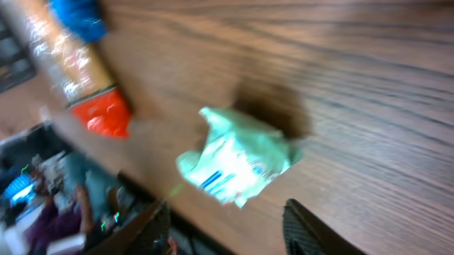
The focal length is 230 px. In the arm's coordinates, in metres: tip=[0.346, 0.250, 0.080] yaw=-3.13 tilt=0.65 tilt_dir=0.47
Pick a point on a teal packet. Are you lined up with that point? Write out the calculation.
Teal packet: at (248, 154)
Going straight down, the gripper lands at: (302, 107)
Gap right in the picture ≈ -0.016 m
Gap up in the picture ≈ -0.021 m
Picture right, in the arm's axes = (cos(yaw), sin(yaw)) = (cos(-3.13), sin(-3.13)) = (-1.000, -0.012)
Picture up, in the arm's axes = (-sin(yaw), cos(yaw)) = (0.012, -1.000)
Move = gap right * picture right + gap up * picture up = -0.016 * (-1.000, -0.012) + (-0.021) * (0.012, -1.000) = (0.016, 0.021) m
Target = tip + move = (0.346, 0.250) + (0.016, 0.021) = (0.362, 0.271) m
Distance to move = sqrt(0.016^2 + 0.021^2) = 0.026 m
Lined up (within 0.02 m)? 0.026 >= 0.02, so no
